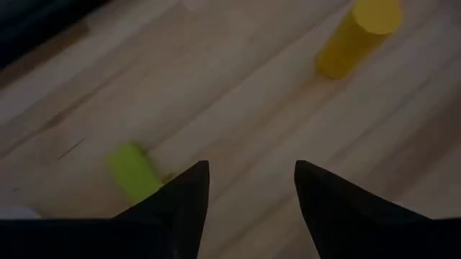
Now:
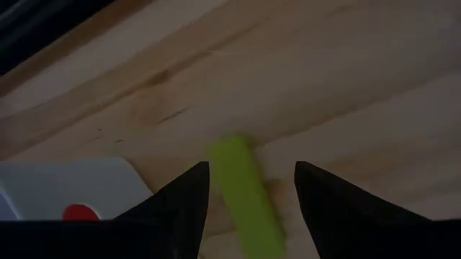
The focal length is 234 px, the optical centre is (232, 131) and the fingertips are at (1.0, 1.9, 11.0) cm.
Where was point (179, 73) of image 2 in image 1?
[74, 111]
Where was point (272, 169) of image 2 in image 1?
[165, 166]
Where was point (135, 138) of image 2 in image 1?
[34, 181]
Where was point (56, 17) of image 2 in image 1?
out of view
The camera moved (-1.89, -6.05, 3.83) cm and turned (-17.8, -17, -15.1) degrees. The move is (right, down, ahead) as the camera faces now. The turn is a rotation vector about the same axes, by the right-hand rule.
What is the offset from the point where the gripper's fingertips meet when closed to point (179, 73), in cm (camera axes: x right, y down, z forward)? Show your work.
Same point in image 1: (74, 111)
Lens distortion: small
Without the rotation = (74, 111) rotated by (17.8, 17, 15.1) degrees = (169, 10)
Shift in y = 10 - 73 = -63 px
Pixels from centre = 10 - 131 = -121 px
Depth = (focal length * move down - pixels from centre * move ahead) / shift = (234 * (-6.05) - (-121) * 3.83) / (-63) = (-1415.7 - (-463.43)) / (-63) = -952.27 / (-63) = 15.1 cm
Right of the camera = (x - centre x) * depth / focal length = (179 - 232) * 15.1 / 234 = -3.4 cm
Down from the camera = (y - centre y) * depth / focal length = (73 - 131) * 15.1 / 234 = -3.7 cm
From the fingertips = (right, down, depth) - fingertips = (-3.4, -3.7, 15.1) - (1.0, 1.9, 11.0) = (-4.4, -5.6, 4.1) cm
Would closing now pinch that exact spot? no
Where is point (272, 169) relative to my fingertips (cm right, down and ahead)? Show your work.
Same point in image 1: (165, 166)
Lens distortion: small
Without the rotation = (165, 166) rotated by (17.8, 17, 15.1) degrees = (239, 84)
Shift in y = 84 - 169 = -85 px
Pixels from centre = 84 - 131 = -47 px
Depth = (focal length * move down - pixels from centre * move ahead) / shift = (234 * (-6.05) - (-47) * 3.83) / (-85) = (-1415.7 - (-180.01)) / (-85) = -1235.69 / (-85) = 14.5 cm
Right of the camera = (x - centre x) * depth / focal length = (272 - 232) * 14.5 / 234 = 2.5 cm
Down from the camera = (y - centre y) * depth / focal length = (169 - 131) * 14.5 / 234 = 2.4 cm
From the fingertips = (right, down, depth) - fingertips = (2.5, 2.4, 14.5) - (1.0, 1.9, 11.0) = (1.5, 0.5, 3.5) cm
Would closing now pinch that exact spot? no
